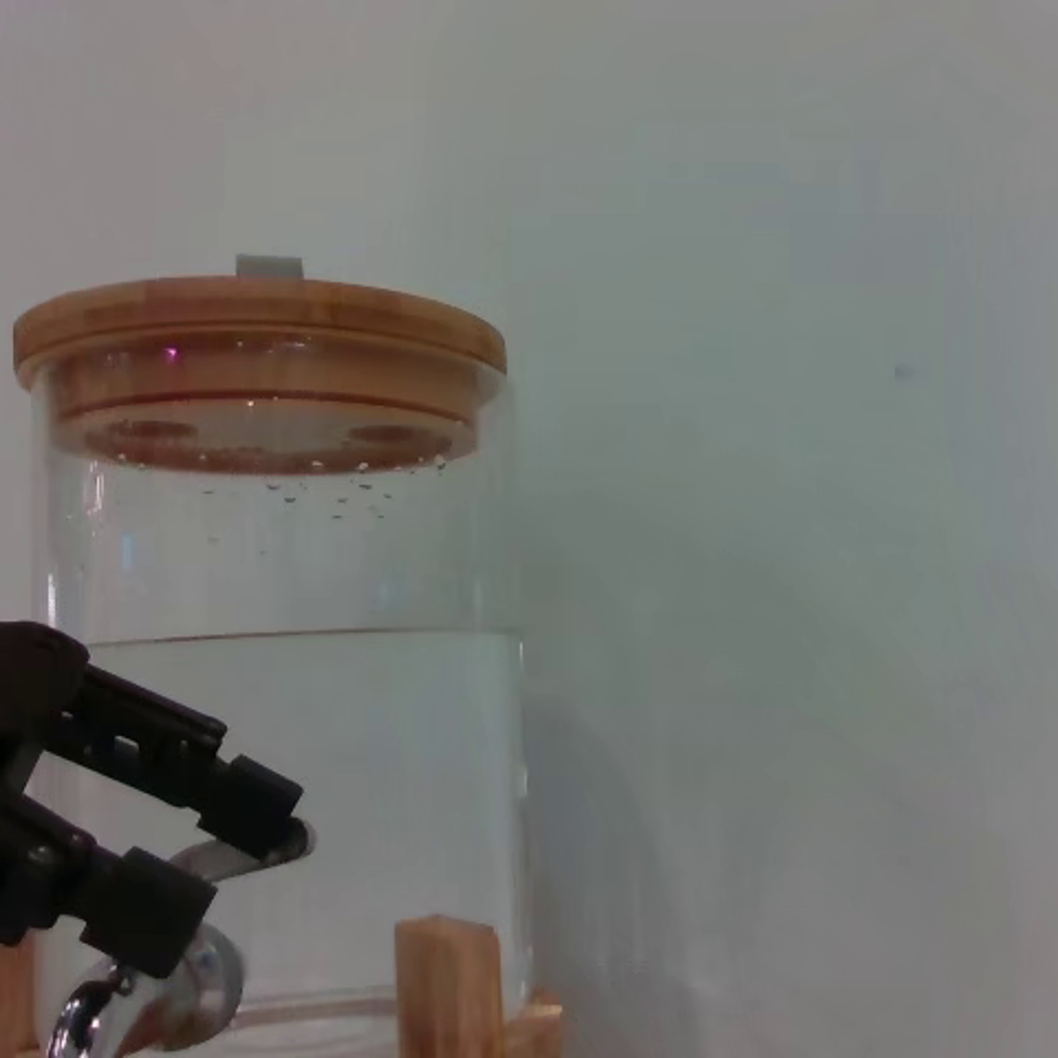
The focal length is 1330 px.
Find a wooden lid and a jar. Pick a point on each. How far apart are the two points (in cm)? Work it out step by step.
Wooden lid: at (175, 309), depth ≈ 37.2 cm
Jar: at (274, 457), depth ≈ 38.3 cm
Difference in the image plane ≈ 4.7 cm
Depth difference = 38.3 − 37.2 = 1.1 cm
Total distance = √(difference in the image plane² + depth difference²) = √(4.7² + 1.1²) = 4.8 cm
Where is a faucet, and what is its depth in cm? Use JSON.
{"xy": [122, 1012], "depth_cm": 32.7}
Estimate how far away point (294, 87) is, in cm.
64.3
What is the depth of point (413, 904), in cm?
37.8
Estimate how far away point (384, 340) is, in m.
0.393
